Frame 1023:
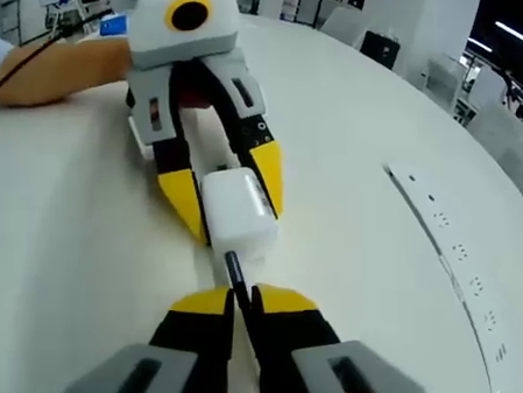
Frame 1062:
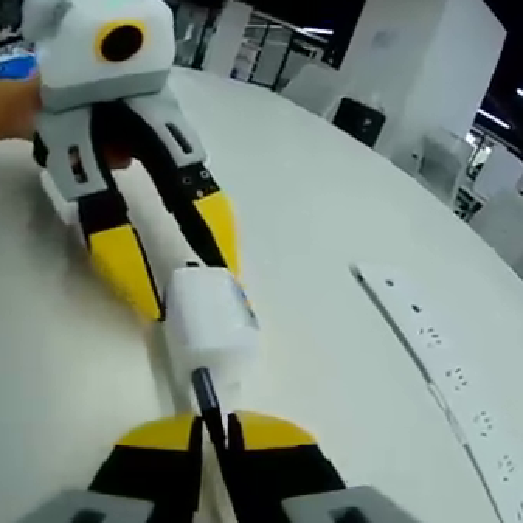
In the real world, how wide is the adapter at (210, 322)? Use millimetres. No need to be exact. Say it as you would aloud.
forty-one millimetres
